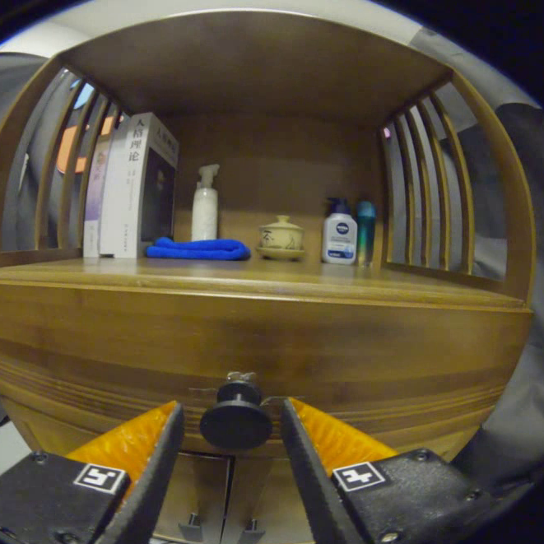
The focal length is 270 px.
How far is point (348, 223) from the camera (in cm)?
42.3
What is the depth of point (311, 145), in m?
0.423
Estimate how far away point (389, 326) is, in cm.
14.3
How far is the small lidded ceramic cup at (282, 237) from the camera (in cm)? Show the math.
Physical size: about 6.8 cm
Edges: (260, 237), (303, 237)
Size in the image = 303 - 260 = 43 px
Distance = focal length * physical size / size in the image = 270 * 6.8 / 43 = 42.7 cm
